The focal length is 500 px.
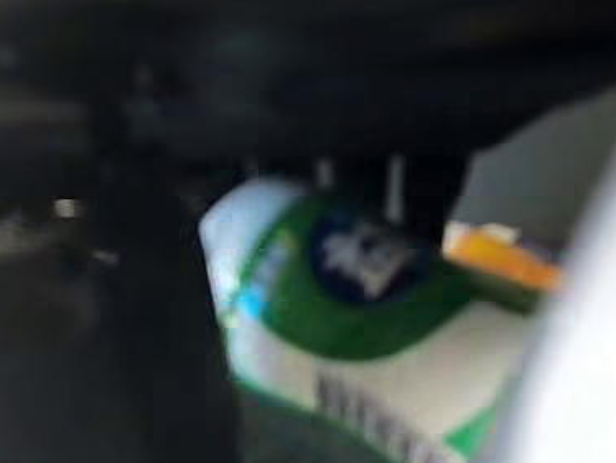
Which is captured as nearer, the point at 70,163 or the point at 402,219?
the point at 70,163

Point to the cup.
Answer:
(366,323)

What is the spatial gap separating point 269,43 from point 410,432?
77 mm

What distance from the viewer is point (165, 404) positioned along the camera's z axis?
0.203 ft

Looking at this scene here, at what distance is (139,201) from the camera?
2.27 inches

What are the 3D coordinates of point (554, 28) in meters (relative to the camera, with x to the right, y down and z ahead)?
(0.025, -0.021, 0.051)

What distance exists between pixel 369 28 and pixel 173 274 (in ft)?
0.112

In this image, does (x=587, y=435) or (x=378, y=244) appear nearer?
(x=587, y=435)

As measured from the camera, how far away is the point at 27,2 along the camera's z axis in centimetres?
5.0

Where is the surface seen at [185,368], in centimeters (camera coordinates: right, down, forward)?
(-1.5, 1.7, 6.3)

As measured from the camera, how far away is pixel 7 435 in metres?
0.058

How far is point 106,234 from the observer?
0.179ft

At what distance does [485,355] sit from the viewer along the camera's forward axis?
0.080 meters

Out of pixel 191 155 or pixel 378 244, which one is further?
pixel 378 244

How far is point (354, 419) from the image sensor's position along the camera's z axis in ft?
0.309

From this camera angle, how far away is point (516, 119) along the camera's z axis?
0.065 metres

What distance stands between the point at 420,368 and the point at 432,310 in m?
0.011
